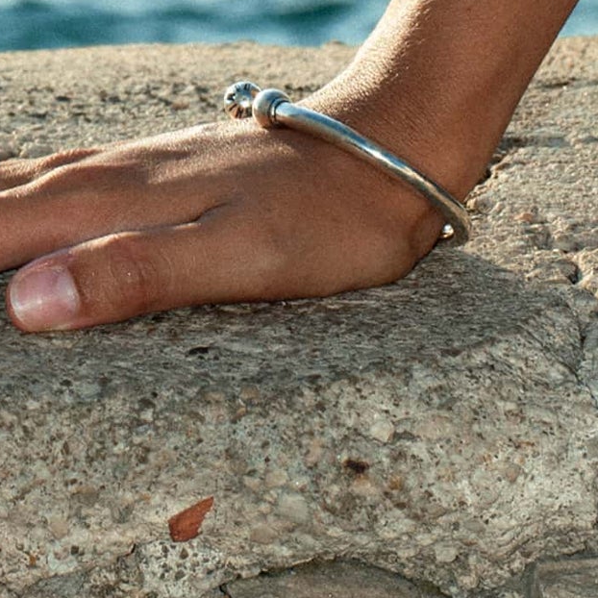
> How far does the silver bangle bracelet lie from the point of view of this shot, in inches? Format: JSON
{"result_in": 25.5}
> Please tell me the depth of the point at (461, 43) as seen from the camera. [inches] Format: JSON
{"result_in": 25.3}
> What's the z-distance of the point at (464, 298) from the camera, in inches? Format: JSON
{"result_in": 26.2}
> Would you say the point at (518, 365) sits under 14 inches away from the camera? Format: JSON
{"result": false}
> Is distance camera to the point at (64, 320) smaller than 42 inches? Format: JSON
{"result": true}
